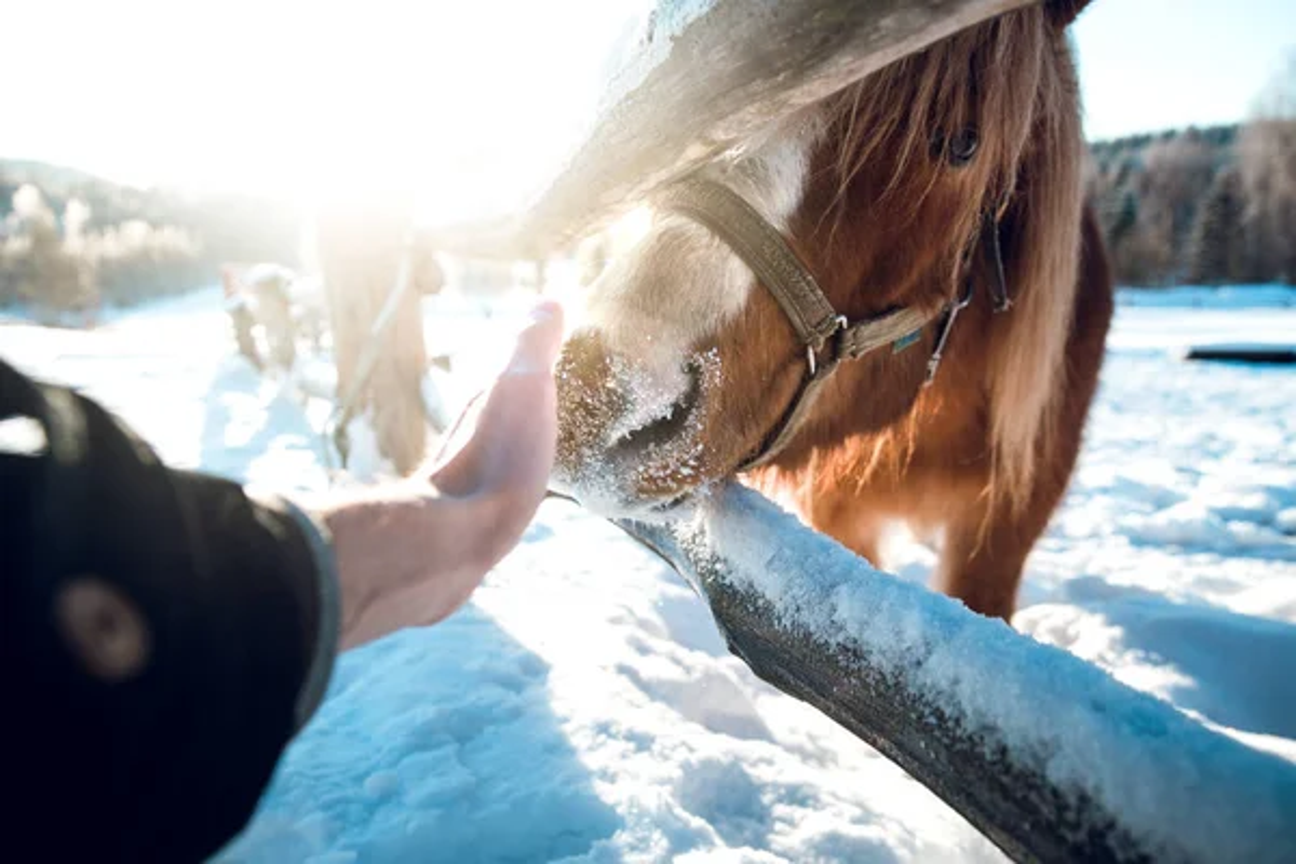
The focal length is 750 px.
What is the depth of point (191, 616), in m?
0.26
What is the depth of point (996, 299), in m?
0.72
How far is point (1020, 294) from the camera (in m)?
0.73
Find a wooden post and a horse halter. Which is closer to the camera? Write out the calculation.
Wooden post: at (355, 316), depth ≈ 161.7 cm
Horse halter: at (813, 299), depth ≈ 57.2 cm
Comparison: 57.2 < 161.7
Answer: horse halter
